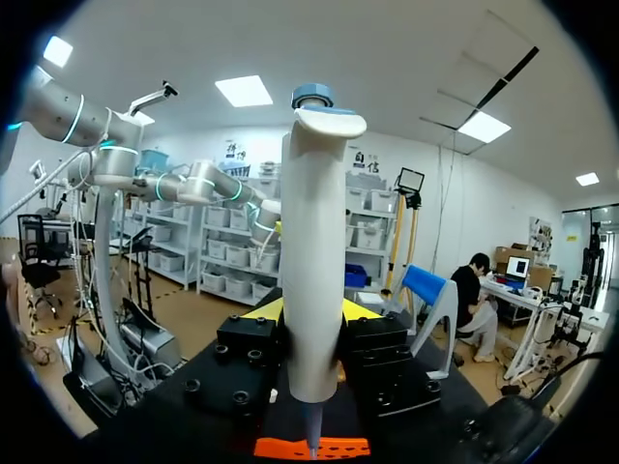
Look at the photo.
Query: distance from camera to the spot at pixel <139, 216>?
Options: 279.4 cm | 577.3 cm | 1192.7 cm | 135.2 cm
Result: 279.4 cm
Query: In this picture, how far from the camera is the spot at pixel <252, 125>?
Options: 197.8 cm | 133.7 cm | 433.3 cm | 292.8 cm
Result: 292.8 cm
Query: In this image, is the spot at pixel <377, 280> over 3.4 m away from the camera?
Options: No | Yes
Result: No
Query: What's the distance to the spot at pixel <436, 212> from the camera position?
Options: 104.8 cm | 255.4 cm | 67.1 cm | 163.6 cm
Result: 255.4 cm
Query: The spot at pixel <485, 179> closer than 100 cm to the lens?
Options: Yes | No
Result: No
